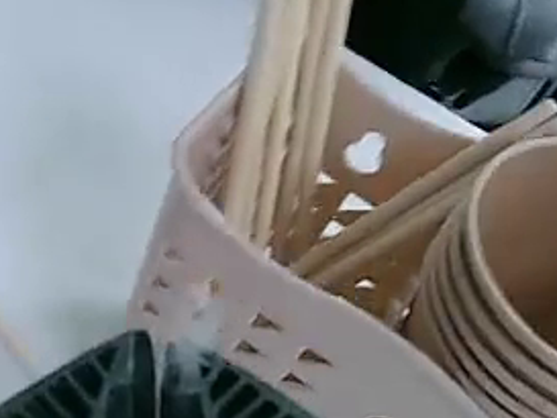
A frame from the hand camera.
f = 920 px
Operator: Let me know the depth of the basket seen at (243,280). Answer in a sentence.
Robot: The camera is separated from the basket seen at (243,280) by 24.9 centimetres.
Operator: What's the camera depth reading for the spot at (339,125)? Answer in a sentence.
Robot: The spot at (339,125) has a depth from the camera of 30.3 centimetres.
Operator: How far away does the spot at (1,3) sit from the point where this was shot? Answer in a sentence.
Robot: In camera coordinates, the spot at (1,3) has a depth of 48.0 centimetres.
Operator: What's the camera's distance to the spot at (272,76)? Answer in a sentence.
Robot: The estimated depth of the spot at (272,76) from the camera is 26.0 centimetres.
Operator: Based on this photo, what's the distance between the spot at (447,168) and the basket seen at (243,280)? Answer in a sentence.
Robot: A straight line from the spot at (447,168) to the basket seen at (243,280) would be 7.1 centimetres long.
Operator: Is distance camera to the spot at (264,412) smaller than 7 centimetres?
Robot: No
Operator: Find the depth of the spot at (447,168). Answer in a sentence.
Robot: The estimated depth of the spot at (447,168) from the camera is 27.5 centimetres.
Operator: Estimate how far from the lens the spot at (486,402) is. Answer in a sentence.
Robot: Looking through the camera, the spot at (486,402) is about 23.4 centimetres away.
